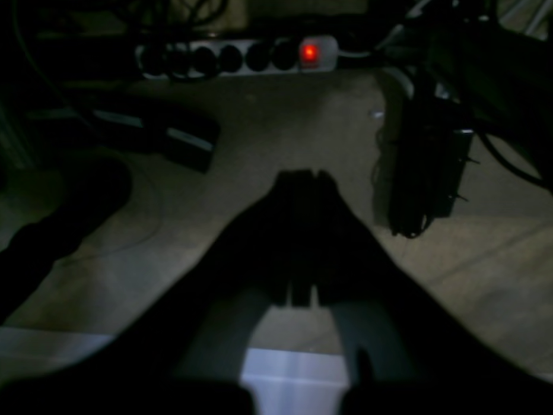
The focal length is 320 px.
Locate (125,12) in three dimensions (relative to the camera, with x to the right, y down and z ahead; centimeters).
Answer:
(-24.5, -31.9, 54.4)

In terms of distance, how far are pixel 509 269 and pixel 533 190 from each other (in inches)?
9.43

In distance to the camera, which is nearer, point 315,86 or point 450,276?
point 315,86

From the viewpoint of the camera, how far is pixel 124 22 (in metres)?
0.553

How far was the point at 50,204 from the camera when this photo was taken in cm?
86.9

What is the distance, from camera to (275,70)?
48.0 centimetres

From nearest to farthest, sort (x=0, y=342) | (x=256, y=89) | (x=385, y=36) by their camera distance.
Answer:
1. (x=385, y=36)
2. (x=256, y=89)
3. (x=0, y=342)

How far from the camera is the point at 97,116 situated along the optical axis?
2.076ft

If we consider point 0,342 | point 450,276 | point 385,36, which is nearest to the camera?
point 385,36

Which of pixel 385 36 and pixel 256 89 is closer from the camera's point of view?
pixel 385 36

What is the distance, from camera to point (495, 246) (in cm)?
76.7

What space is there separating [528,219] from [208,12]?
0.798m

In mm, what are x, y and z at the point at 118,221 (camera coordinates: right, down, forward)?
(-412, 36, 871)

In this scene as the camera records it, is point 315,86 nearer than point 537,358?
Yes

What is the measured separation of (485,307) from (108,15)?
1.111 metres

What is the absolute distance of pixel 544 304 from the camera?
2.781ft

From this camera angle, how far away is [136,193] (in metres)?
0.807

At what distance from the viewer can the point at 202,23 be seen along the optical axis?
0.538 m

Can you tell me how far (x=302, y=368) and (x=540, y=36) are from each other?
3.417ft

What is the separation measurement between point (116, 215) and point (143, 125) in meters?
0.329

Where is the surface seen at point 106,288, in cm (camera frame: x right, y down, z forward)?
(-53.5, 25.6, 105.1)

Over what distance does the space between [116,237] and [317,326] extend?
0.640 meters

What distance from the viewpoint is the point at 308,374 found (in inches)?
40.93
